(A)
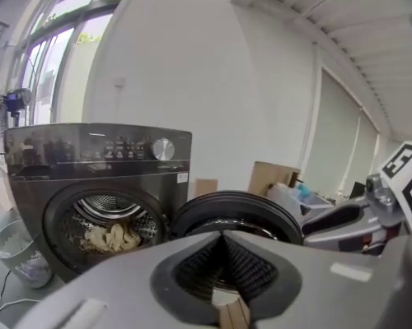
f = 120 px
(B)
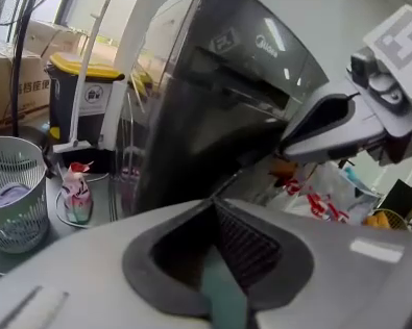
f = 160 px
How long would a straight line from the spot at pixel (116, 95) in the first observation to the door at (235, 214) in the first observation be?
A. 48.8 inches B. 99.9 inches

A

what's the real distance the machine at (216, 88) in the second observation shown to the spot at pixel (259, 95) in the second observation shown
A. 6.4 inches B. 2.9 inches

B

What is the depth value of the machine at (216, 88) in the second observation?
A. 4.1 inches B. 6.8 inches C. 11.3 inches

B

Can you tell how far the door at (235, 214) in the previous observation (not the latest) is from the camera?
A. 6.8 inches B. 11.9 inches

B

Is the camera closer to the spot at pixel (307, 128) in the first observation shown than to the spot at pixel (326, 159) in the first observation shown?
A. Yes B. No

A

